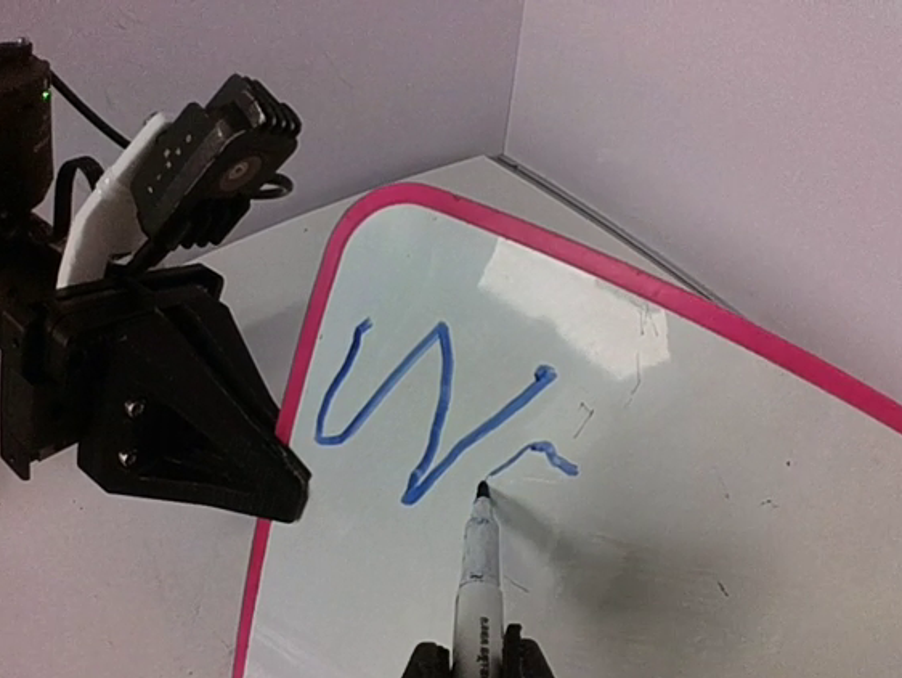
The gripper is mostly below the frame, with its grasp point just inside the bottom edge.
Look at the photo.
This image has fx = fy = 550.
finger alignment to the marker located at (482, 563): Left 0.0 centimetres / up 0.2 centimetres
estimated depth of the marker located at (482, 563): 11.6 centimetres
